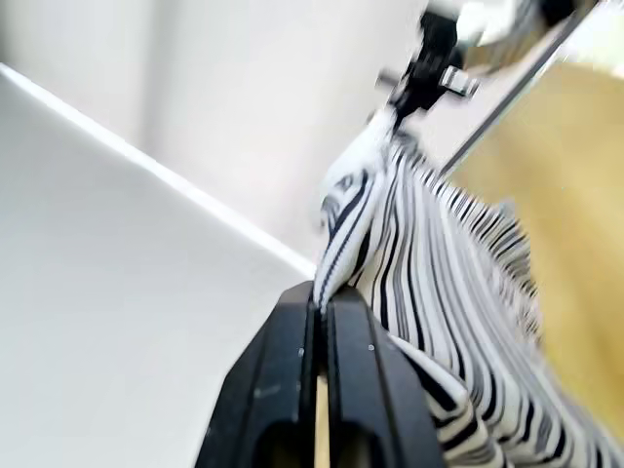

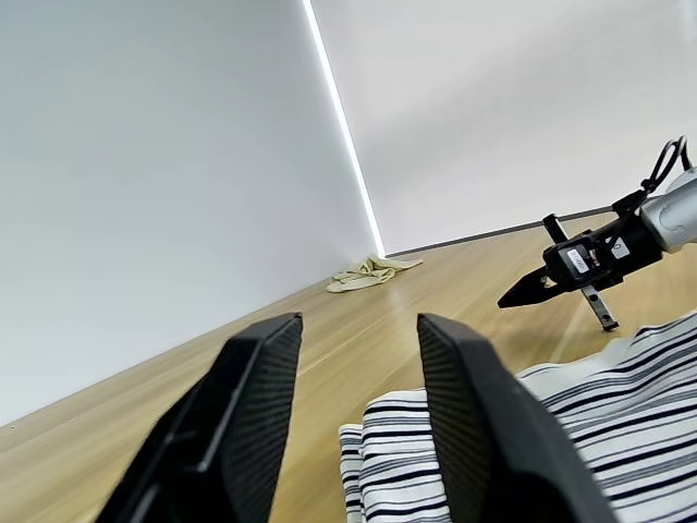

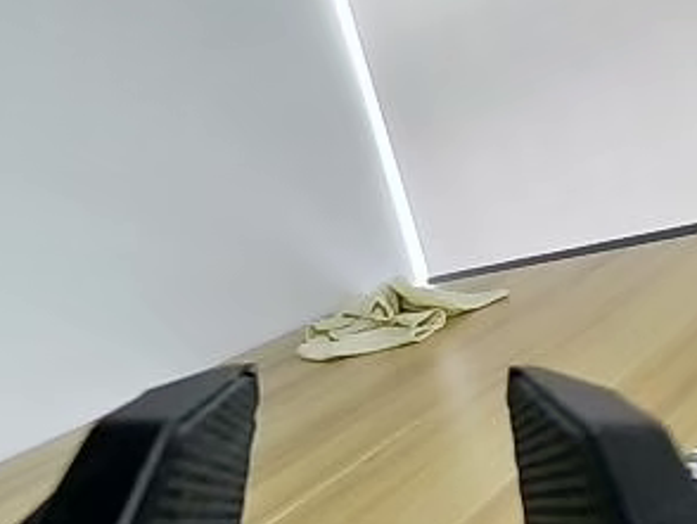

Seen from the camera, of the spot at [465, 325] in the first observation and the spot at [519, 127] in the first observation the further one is the spot at [519, 127] in the first observation.
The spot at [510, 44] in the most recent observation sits 93.0 cm from the camera.
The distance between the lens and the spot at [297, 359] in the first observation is 6.2 cm.
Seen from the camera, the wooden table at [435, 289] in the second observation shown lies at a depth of 56.9 cm.
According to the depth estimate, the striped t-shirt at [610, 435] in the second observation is 18.2 cm from the camera.
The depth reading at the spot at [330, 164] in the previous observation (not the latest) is 98.1 cm.
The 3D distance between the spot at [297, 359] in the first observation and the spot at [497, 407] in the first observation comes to 9.4 cm.
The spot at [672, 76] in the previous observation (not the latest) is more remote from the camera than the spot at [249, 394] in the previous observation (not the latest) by 54.7 cm.
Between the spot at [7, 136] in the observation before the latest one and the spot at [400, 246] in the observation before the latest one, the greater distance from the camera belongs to the spot at [400, 246] in the observation before the latest one.
